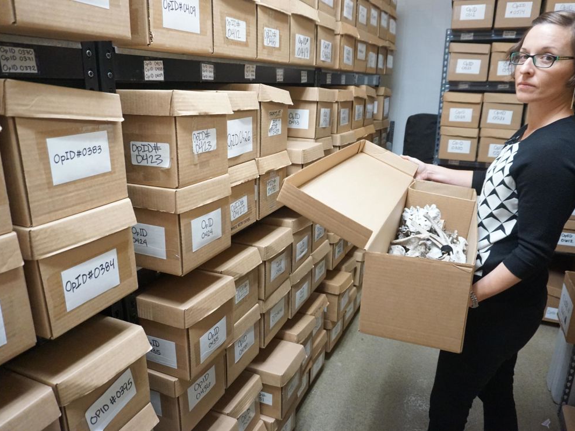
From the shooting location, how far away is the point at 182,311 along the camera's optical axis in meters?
1.01

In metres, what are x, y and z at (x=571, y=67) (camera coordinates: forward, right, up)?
(1.01, 0.70, 0.37)

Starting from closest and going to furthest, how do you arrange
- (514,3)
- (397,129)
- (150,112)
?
(150,112) < (514,3) < (397,129)

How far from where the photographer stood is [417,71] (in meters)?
3.26

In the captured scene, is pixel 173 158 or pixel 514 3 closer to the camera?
pixel 173 158

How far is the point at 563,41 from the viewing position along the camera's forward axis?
997 millimetres

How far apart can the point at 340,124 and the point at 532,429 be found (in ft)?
5.39

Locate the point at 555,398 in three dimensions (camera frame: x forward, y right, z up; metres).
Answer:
(1.98, 1.31, -0.89)

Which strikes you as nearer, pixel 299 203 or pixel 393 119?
pixel 299 203

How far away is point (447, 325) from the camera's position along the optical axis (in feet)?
3.12

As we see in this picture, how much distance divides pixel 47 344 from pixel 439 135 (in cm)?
253

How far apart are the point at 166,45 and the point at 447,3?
287cm

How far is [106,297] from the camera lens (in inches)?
32.7

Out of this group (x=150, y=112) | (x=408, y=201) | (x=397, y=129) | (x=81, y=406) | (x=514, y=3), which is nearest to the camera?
(x=81, y=406)

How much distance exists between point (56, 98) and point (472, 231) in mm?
1012

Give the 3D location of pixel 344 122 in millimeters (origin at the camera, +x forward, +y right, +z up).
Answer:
(2107, 293, 477)

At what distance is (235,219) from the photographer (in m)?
1.27

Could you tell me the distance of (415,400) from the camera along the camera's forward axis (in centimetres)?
196

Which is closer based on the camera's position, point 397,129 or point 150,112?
point 150,112

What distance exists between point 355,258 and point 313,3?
4.93 ft

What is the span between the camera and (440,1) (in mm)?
3089

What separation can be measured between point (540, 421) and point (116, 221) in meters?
2.04

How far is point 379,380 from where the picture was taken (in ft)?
6.89
